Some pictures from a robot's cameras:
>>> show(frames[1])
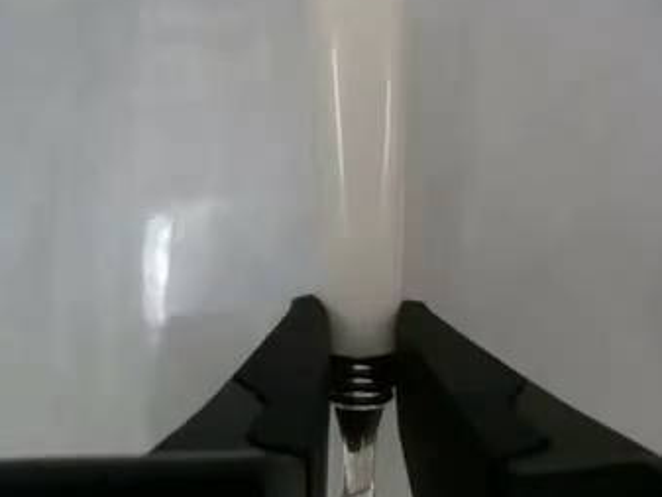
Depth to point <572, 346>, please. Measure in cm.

19.7

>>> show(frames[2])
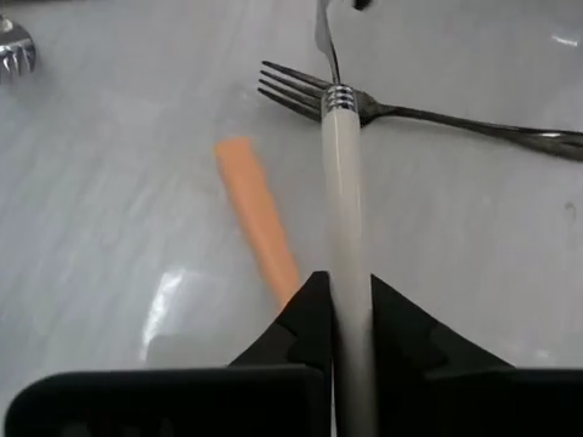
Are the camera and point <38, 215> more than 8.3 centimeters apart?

yes

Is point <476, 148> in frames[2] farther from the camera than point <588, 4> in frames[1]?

yes

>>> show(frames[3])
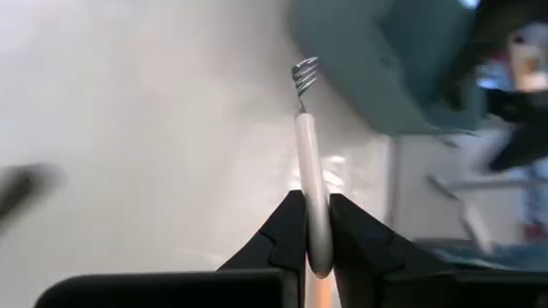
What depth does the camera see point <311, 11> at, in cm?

31.4

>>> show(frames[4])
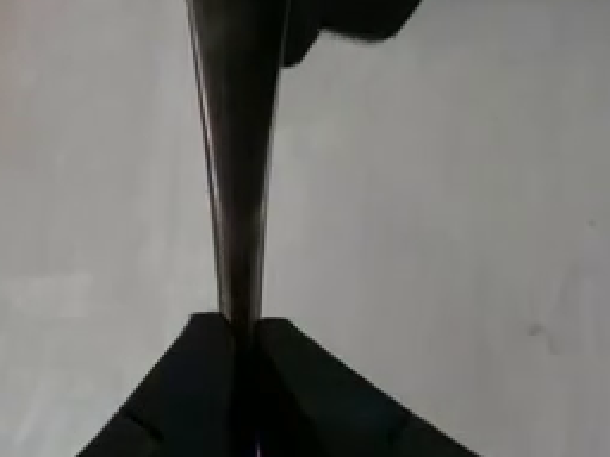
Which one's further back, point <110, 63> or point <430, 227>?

point <110, 63>

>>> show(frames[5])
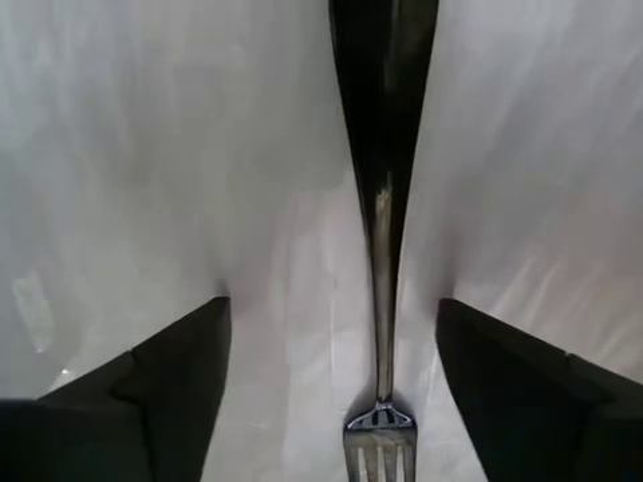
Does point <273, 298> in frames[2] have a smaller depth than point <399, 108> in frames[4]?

yes

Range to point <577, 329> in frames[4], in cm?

28.9

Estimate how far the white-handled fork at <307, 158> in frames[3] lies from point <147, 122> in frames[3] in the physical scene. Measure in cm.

16.2

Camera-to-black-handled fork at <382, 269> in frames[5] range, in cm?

10.5

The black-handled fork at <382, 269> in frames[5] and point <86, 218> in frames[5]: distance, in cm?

7.0

